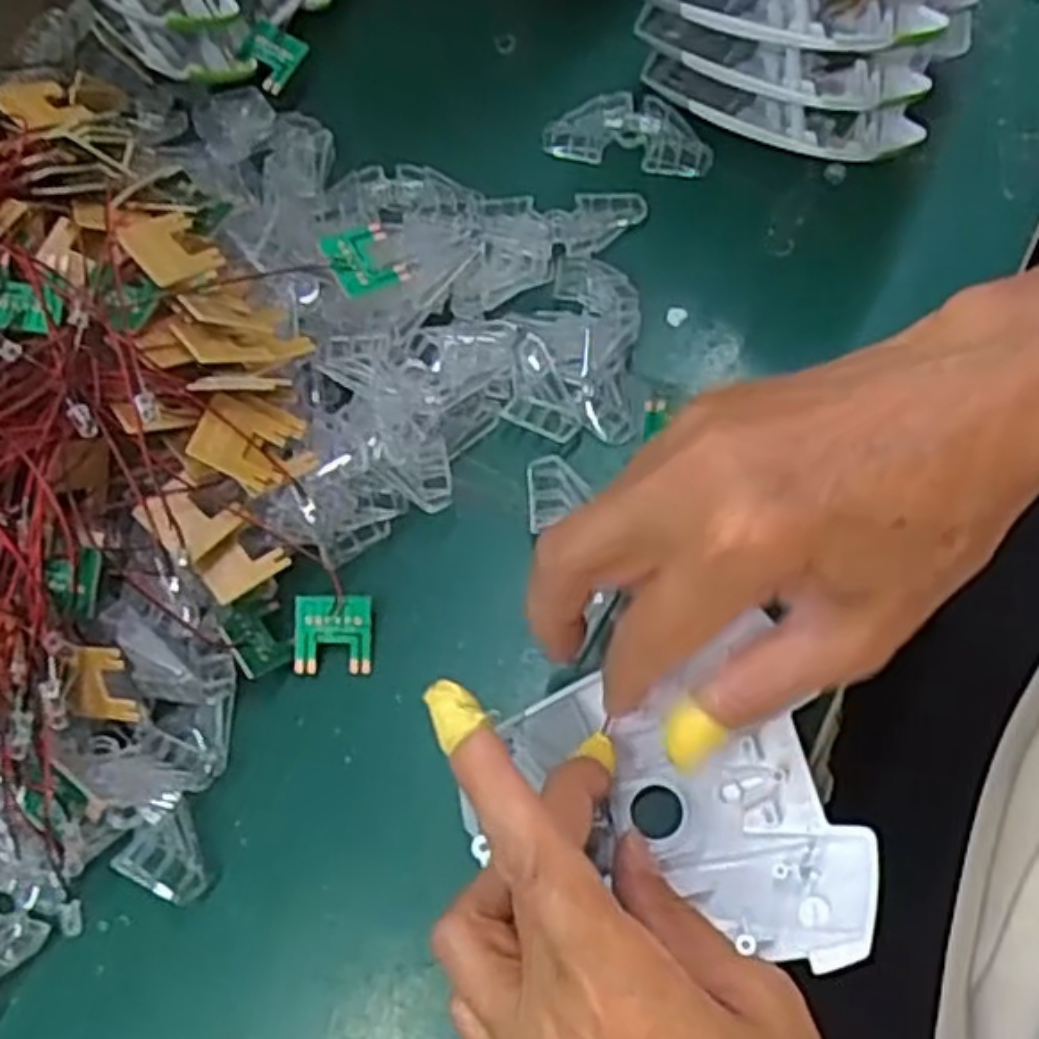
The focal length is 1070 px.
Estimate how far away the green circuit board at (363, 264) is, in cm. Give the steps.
Edges: (322, 252), (399, 233)
Physical span ~ 2.8 cm
Span in pixels = sqrt((399 - 322)**2 + (252 - 233)**2) = 79 px
Depth = focal length * physical span / span in pixels = 1070 * 2.8 / 79 = 37.9 cm
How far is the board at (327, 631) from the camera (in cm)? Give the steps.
Edges: (292, 636), (373, 636)
Physical span ~ 2.7 cm
Span in pixels = 373 - 292 = 81 px
Depth = focal length * physical span / span in pixels = 1070 * 2.7 / 81 = 35.7 cm
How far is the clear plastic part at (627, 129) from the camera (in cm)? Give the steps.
Edges: (543, 130), (713, 156)
Physical span ~ 6.9 cm
Span in pixels = sqrt((713 - 543)**2 + (156 - 130)**2) = 172 px
Depth = focal length * physical span / span in pixels = 1070 * 6.9 / 172 = 42.9 cm
